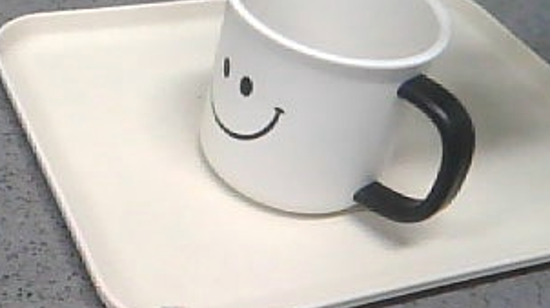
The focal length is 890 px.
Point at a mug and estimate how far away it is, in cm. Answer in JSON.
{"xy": [330, 33], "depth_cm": 41.1}
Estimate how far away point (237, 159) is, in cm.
38.0
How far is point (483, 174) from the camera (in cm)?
43.3
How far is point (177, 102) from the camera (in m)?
0.440
